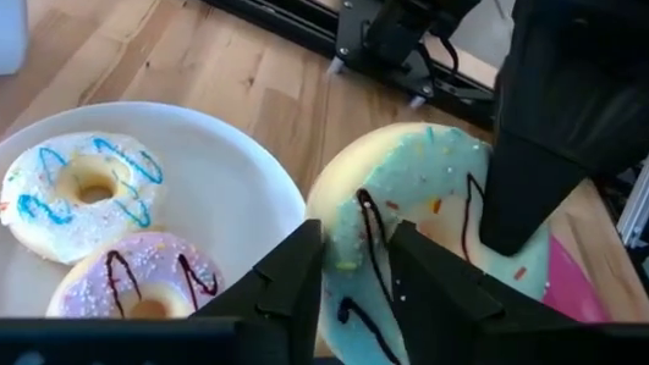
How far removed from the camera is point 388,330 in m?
0.109

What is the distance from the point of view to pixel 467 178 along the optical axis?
0.129 metres

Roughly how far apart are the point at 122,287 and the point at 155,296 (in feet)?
0.053

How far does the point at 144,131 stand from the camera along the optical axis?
0.261 m

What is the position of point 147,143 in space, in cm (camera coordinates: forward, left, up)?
(25.7, 11.5, 2.6)

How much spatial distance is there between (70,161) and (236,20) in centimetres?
26.4

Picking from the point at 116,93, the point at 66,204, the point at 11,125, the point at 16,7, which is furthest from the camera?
the point at 116,93

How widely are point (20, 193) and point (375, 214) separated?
0.617 feet

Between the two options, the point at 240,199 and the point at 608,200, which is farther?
the point at 608,200

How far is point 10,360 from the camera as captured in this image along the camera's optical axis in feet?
0.116

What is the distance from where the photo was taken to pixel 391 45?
43.8 centimetres

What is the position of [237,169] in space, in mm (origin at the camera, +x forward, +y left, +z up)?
(283, 62, 10)

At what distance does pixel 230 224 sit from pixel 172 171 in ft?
0.167

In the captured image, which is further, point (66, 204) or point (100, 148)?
point (100, 148)

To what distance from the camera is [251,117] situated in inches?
13.63

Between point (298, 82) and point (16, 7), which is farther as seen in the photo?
point (298, 82)

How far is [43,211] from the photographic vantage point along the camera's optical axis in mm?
194

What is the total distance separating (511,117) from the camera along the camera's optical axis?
0.130 m

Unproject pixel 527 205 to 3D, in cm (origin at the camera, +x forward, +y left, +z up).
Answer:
(12.9, -6.6, -0.8)

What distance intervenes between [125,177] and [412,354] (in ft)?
0.657

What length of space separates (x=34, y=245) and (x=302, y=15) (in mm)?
374

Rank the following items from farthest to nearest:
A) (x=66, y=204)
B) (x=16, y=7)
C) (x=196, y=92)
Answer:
(x=196, y=92), (x=16, y=7), (x=66, y=204)

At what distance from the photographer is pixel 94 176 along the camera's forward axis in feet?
0.728
